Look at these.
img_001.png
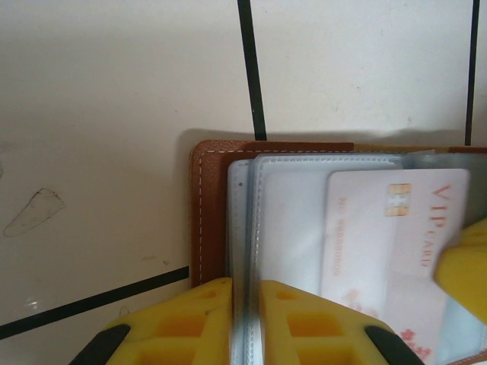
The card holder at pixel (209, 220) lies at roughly 87 mm from the camera.
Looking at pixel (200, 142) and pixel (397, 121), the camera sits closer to pixel (200, 142).
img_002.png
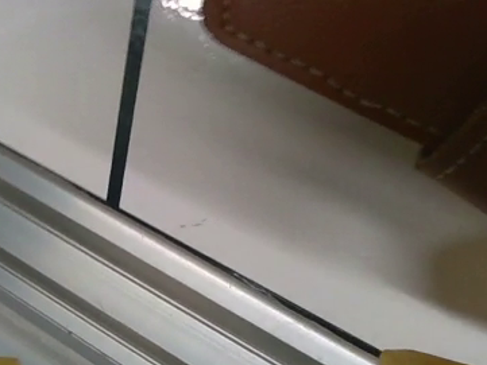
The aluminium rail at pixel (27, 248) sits 157 mm from the camera.
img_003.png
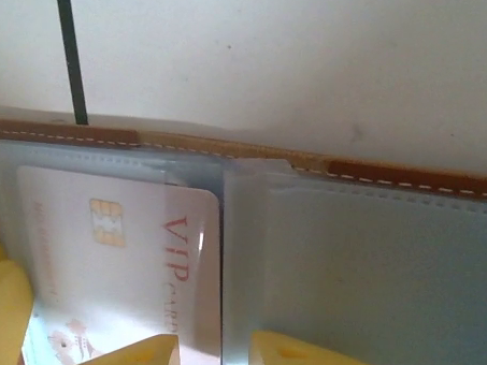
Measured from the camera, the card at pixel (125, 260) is 102 mm away.
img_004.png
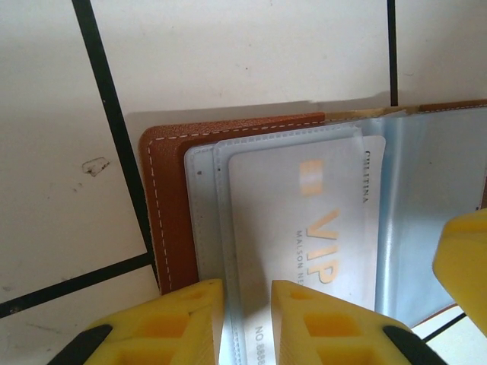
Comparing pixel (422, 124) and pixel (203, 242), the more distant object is pixel (422, 124).
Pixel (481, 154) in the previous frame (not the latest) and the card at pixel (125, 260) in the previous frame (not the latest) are 78 mm apart.
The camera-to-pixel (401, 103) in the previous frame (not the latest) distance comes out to 75 mm.
